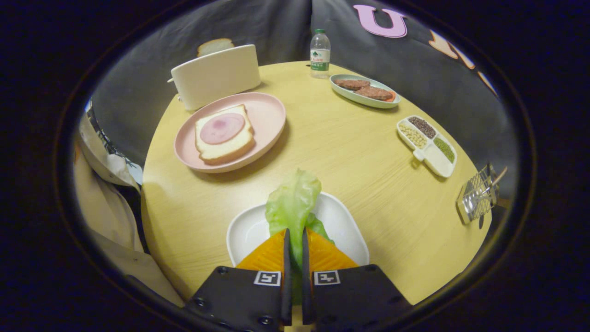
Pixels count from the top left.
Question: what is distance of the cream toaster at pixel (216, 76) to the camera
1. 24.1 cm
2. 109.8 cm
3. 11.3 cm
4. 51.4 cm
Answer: 1

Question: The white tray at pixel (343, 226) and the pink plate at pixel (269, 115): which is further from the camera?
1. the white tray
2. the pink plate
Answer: 2

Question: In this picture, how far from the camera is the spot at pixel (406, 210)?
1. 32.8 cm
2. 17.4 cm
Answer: 2

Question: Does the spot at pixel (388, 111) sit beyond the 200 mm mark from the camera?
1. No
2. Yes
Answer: 2

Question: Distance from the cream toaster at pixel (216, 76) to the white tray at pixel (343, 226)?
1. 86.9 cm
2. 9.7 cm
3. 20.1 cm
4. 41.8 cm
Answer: 4

